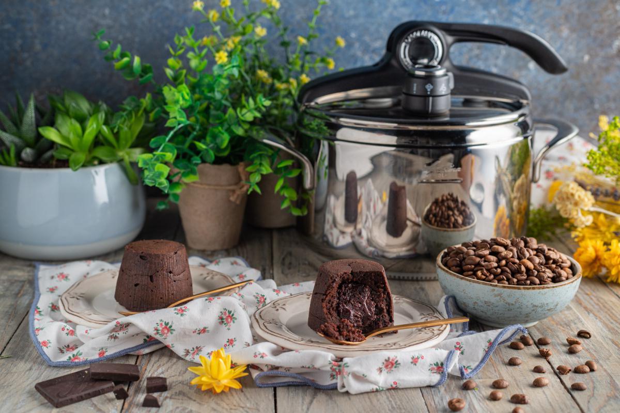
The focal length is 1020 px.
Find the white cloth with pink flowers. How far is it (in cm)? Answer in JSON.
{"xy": [242, 338], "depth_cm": 87.3}
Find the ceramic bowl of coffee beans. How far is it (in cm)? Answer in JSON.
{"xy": [508, 280], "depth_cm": 89.5}
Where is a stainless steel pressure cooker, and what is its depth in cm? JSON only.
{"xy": [425, 143], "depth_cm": 96.9}
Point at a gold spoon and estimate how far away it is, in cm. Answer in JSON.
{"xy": [400, 328], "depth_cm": 87.4}
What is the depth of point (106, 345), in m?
0.88
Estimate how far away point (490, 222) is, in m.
1.01
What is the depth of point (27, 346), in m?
0.89
